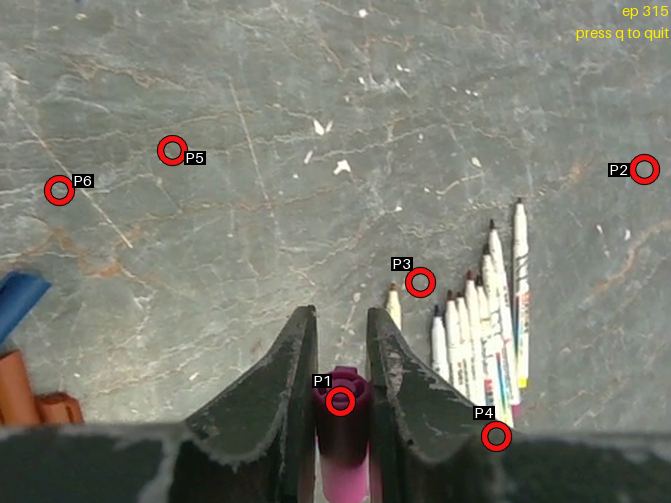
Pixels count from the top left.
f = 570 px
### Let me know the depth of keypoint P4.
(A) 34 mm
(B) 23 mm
A

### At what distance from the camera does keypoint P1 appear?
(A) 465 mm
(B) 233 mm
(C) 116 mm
C

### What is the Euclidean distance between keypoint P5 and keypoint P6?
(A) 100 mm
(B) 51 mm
B

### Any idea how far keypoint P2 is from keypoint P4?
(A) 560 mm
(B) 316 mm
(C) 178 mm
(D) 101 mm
A

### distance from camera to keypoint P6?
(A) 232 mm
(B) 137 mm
A

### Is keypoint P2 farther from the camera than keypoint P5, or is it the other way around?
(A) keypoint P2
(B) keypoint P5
A

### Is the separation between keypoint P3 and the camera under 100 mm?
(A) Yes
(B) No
B

